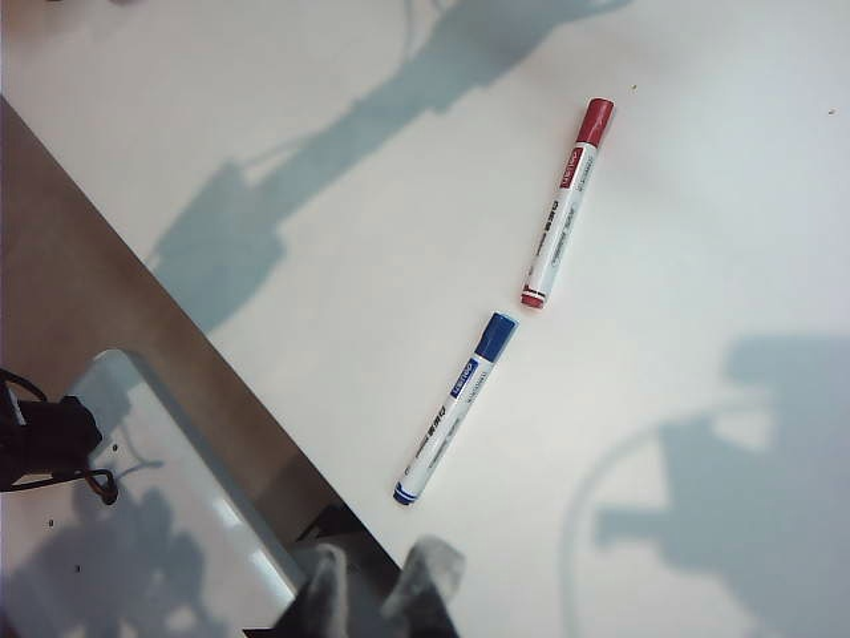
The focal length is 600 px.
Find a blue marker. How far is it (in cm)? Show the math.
Location: (500, 328)
Edge pixels: (401, 503), (506, 316)
Apparent size = √((506 − 401)² + (503 − 316)²) = 214 px
Physical size ≈ 14.5 cm
Distance from the camera = focal length × physical size / apparent size = 600 × 14.5 / 214 = 40.7 cm
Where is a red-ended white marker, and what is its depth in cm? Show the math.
Location: (579, 165)
Edge pixels: (531, 306), (602, 99)
Apparent size = √((602 − 531)² + (306 − 99)²) = 219 px
Physical size ≈ 14.5 cm
Distance from the camera = focal length × physical size / apparent size = 600 × 14.5 / 219 = 39.7 cm
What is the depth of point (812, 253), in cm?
35.7
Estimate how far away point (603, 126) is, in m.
0.40
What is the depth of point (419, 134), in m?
0.46
